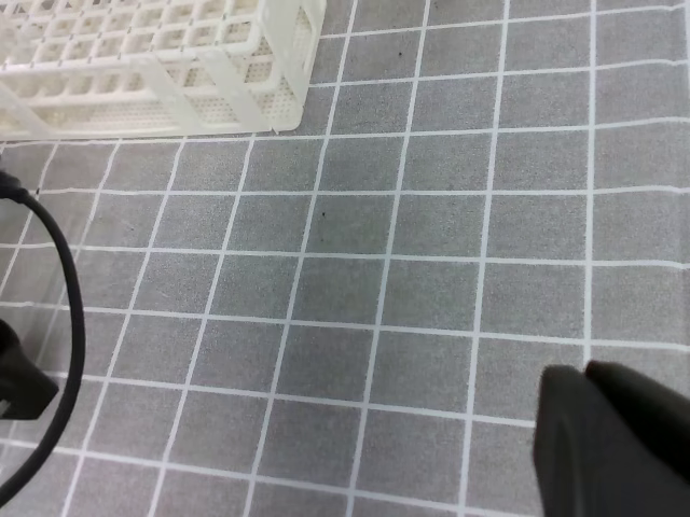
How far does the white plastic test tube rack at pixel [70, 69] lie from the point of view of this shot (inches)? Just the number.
14.4
